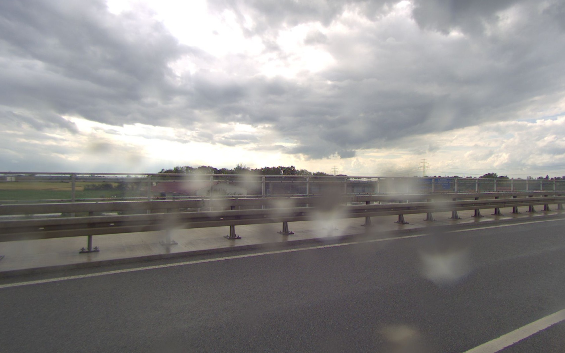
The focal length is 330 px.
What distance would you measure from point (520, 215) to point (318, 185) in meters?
45.5

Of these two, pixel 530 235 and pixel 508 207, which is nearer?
pixel 530 235

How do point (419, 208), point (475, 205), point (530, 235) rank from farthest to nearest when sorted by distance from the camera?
point (475, 205) > point (419, 208) > point (530, 235)

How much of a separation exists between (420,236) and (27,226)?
25.0 ft

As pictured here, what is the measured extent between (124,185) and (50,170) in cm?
171

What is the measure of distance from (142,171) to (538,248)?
9502mm

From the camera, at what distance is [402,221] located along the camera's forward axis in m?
9.39

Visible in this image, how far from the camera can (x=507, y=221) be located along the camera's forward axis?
10.4 m

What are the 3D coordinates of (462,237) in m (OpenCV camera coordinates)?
(4.26, 1.38, 7.75)

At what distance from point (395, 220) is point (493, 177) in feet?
39.9

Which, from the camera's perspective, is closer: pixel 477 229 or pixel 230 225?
pixel 230 225

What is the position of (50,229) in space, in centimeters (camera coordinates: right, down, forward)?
(-368, 81, 519)

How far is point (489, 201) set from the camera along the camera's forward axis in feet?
38.7

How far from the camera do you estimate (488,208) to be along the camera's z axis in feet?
43.3

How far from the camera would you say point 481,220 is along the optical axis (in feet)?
34.0

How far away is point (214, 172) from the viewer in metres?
10.1

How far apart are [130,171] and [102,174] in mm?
677

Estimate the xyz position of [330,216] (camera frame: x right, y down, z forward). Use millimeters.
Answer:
(1186, 936, 8052)

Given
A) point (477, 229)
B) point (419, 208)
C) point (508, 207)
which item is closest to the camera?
point (477, 229)

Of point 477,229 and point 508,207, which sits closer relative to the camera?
point 477,229

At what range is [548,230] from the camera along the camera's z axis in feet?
29.2

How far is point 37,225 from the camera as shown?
524cm

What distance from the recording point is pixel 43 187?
8023 millimetres
